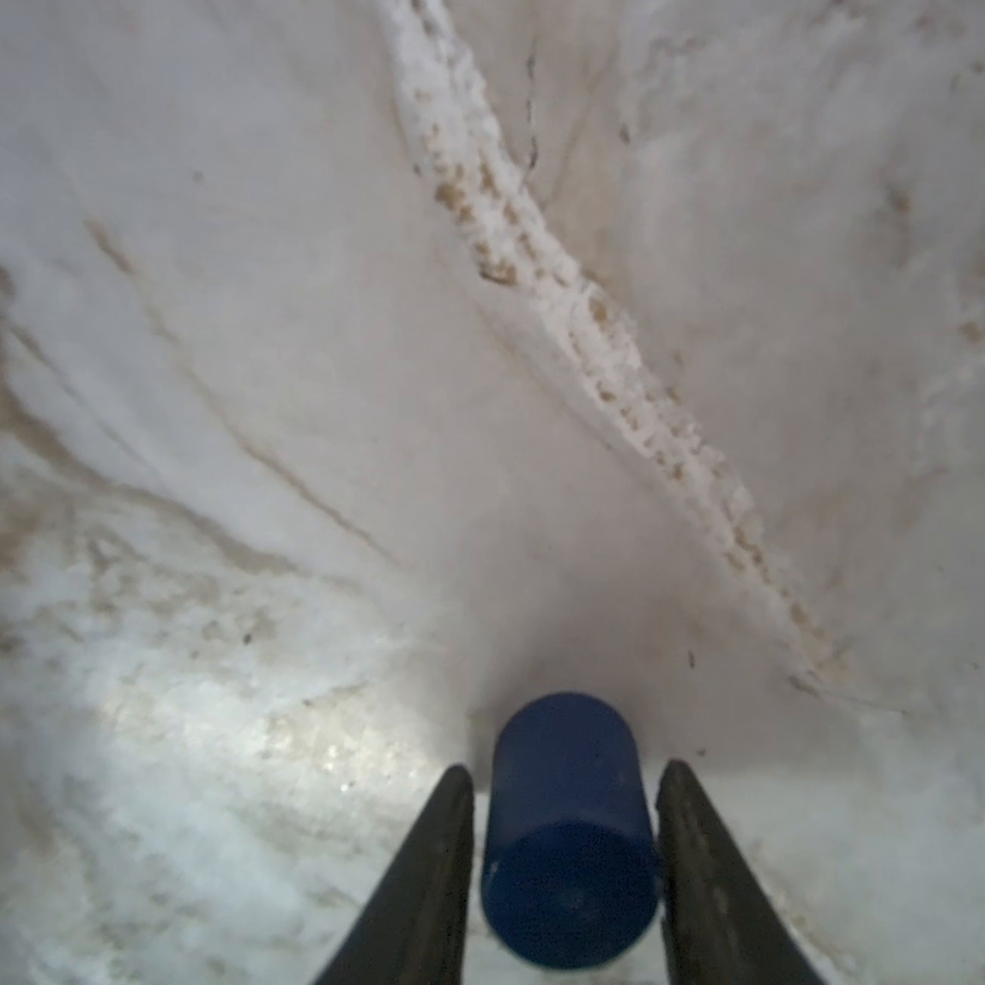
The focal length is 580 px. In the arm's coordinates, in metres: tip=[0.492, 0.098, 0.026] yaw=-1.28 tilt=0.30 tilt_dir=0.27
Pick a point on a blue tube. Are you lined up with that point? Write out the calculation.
Blue tube: at (571, 865)
Spot straight below the gripper: (560, 794)
Gap right in the image ≈ 0.001 m
Gap up in the image ≈ 0.004 m
Image right, in the arm's axes = (cos(yaw), sin(yaw)) = (cos(-1.28), sin(-1.28)) = (0.287, -0.958)
Image up, in the arm's axes = (-sin(yaw), cos(yaw)) = (0.958, 0.287)
Move = gap right * image right + gap up * image up = 0.001 * (0.287, -0.958) + 0.004 * (0.958, 0.287) = (0.004, 0.000) m
Goal = tip + move = (0.492, 0.098) + (0.004, 0.000) = (0.496, 0.098) m
Length of the move = sqrt(0.004^2 + 0.000^2) = 0.004 m
Lined up (within 0.02 m)? 0.004 < 0.02, so yes
